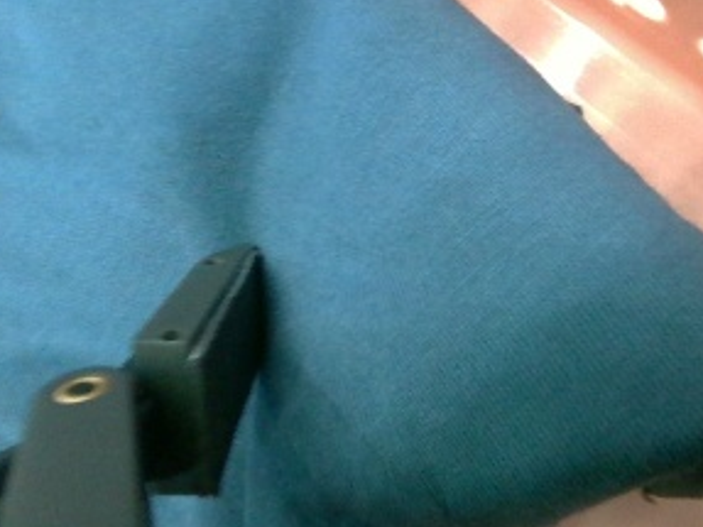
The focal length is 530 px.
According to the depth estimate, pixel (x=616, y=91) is 100mm from the camera.
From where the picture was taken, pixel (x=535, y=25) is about 106mm away.
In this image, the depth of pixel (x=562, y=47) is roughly 104mm.
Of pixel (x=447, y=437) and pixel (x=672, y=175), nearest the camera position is pixel (x=447, y=437).
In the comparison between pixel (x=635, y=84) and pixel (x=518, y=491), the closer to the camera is pixel (x=518, y=491).
